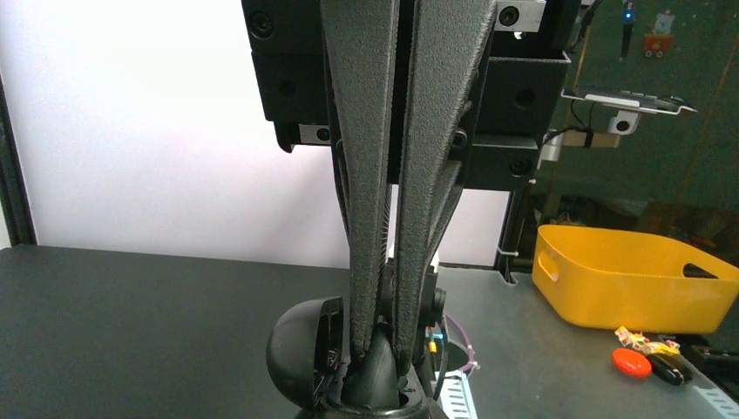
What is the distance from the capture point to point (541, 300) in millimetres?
727

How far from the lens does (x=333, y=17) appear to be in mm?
89

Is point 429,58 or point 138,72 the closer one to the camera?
point 429,58

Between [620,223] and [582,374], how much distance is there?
102.73 inches

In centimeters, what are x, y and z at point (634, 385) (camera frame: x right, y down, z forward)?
(36.8, 24.2, 52.7)

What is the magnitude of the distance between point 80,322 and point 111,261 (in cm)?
20.0

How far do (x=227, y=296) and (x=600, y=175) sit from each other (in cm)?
266.6

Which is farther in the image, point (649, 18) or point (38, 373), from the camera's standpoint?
point (649, 18)

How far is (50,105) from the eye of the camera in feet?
2.337

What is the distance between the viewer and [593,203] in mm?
2643

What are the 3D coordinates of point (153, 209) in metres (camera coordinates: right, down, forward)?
(-0.453, -0.007, 0.780)

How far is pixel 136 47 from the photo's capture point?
68.6 centimetres

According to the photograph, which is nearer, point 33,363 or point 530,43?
point 530,43

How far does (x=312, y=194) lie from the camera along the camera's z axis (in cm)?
77.8

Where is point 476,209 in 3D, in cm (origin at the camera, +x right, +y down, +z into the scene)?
(21.9, -0.6, 80.4)

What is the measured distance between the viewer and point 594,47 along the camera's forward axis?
2317 mm

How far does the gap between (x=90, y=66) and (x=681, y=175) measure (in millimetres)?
3244

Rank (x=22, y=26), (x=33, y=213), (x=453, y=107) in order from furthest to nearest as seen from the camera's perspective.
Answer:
(x=33, y=213)
(x=22, y=26)
(x=453, y=107)

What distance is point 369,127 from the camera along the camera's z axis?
8.8 centimetres

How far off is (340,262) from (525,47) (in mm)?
730

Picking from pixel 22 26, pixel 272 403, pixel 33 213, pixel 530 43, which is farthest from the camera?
pixel 33 213

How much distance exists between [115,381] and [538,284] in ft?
2.312

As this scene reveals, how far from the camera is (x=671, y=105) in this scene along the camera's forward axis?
23.07 inches
